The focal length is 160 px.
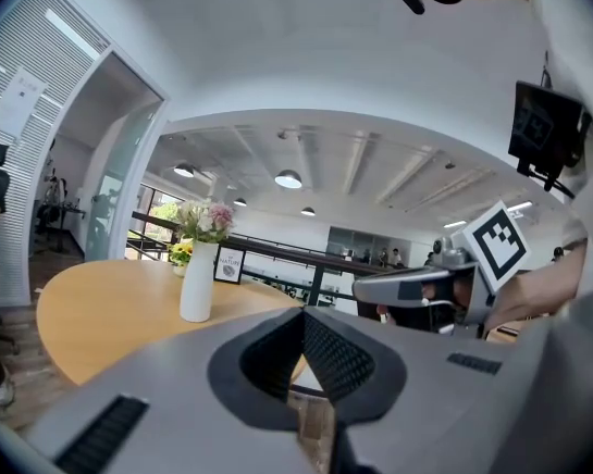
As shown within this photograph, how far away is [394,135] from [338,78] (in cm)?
67.9

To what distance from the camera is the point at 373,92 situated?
0.947 metres

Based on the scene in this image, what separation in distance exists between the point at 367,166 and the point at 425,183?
5.514 ft

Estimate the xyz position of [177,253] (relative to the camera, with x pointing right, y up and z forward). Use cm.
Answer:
(-53.8, -8.1, 65.5)

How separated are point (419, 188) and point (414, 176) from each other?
65.2cm

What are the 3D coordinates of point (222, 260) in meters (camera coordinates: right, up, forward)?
(-0.370, -0.119, 0.782)

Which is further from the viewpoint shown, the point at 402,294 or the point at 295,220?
the point at 295,220

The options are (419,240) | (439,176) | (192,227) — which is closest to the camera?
(192,227)

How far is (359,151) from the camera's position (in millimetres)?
3213

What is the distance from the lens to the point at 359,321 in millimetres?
90

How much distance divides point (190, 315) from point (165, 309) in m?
0.096

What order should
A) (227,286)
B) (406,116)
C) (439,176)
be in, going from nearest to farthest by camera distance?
(227,286) < (406,116) < (439,176)

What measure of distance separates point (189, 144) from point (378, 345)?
4.787m

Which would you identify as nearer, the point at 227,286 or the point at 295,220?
the point at 227,286

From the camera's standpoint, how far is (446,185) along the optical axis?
3.235 m

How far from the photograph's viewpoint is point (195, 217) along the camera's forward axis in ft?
1.166

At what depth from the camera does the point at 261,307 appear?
0.609 metres

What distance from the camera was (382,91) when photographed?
3.066 feet

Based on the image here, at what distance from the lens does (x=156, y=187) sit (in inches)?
136.12

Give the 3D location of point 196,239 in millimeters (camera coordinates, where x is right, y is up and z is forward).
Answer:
(-252, -8, 378)

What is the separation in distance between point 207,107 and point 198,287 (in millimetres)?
1789

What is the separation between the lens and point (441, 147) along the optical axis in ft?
3.080

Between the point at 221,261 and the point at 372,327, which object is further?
the point at 221,261
